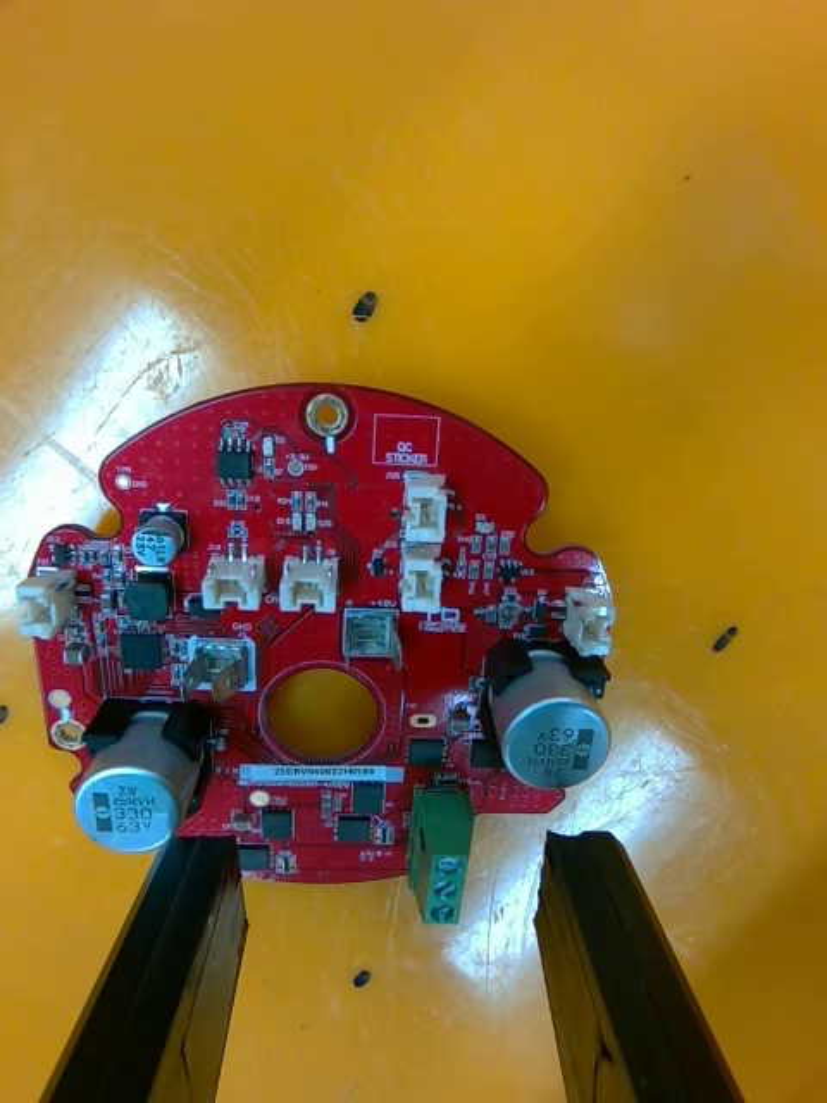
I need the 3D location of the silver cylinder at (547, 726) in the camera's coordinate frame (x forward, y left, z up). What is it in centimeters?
(9.5, -2.1, -2.7)
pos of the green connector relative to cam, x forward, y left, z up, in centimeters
(11.0, -0.7, -4.8)
